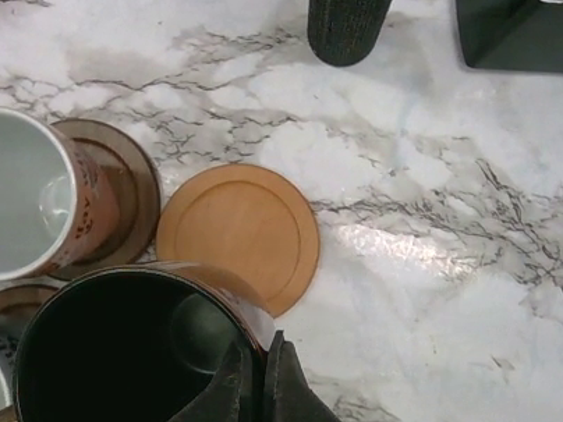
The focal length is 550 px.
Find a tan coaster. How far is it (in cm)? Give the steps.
Pixel: (238, 219)
Endpoints: (175, 195), (317, 265)
Size in the image = √((317 - 175)² + (265 - 195)²) = 158 px
Real size ≈ 8.7 cm
Distance from the camera = focal length × real size / size in the image = 550 × 8.7 / 158 = 30.3 cm
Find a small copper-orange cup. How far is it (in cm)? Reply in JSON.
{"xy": [7, 201], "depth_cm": 26.9}
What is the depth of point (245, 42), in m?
0.30
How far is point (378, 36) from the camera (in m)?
0.28
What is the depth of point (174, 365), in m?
0.21
